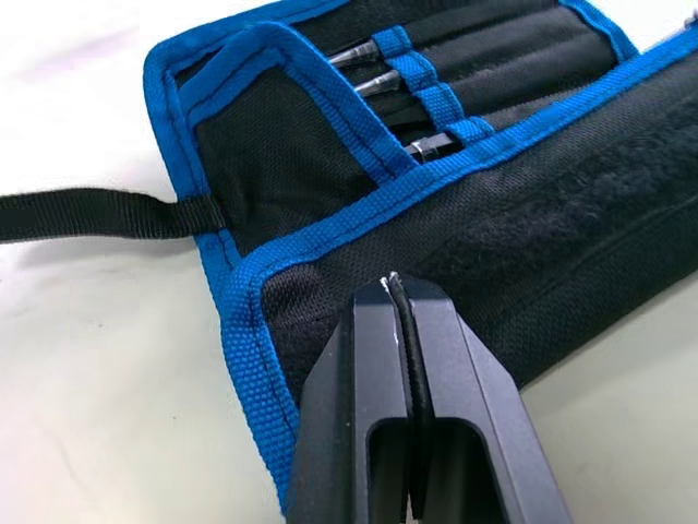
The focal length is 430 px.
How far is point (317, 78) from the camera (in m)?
0.133
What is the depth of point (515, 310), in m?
0.100
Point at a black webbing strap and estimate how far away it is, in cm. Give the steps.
Location: (76, 212)
Endpoints: (111, 190), (112, 236)
Size in the image = √((112 - 111)² + (236 - 190)²) = 46 px
Physical size ≈ 1.4 cm
Depth = focal length · physical size / size in the image = 430 · 1.4 / 46 = 13.1 cm
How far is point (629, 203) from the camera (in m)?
0.109
